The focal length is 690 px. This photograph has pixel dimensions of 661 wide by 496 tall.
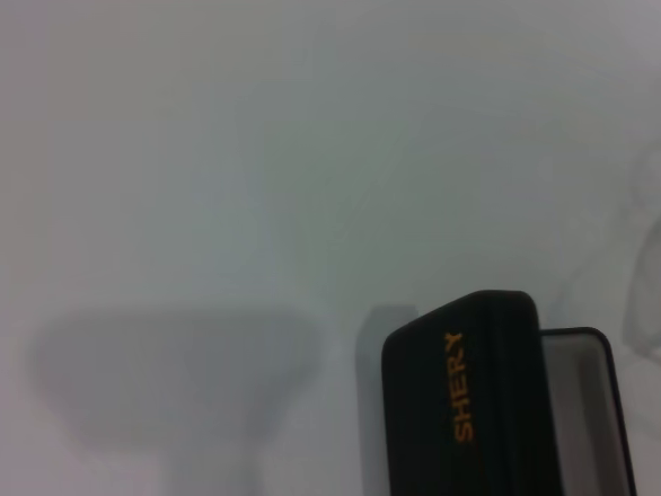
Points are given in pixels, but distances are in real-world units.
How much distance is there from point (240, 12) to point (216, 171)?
0.267 feet

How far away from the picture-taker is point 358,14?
0.316 m

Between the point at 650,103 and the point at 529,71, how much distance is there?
0.052m

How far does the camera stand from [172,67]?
12.03 inches

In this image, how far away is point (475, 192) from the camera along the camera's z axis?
0.288 meters

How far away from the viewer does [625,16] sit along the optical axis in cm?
30.9

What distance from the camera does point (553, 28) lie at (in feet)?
1.009

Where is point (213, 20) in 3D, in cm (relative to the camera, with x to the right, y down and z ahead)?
(-5.3, -10.4, 31.7)

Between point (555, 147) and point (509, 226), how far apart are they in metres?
0.044

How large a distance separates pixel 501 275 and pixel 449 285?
21 mm

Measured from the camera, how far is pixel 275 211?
10.99 inches

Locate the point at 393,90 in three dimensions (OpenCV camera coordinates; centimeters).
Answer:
(2.8, -6.9, 30.4)

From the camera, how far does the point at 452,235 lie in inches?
10.88

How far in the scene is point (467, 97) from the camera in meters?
0.301

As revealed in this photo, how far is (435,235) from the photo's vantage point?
0.907 feet

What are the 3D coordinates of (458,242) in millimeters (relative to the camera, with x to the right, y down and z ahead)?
(51, -2, 275)

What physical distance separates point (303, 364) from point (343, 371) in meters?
0.015

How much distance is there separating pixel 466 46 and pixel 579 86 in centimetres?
5.2
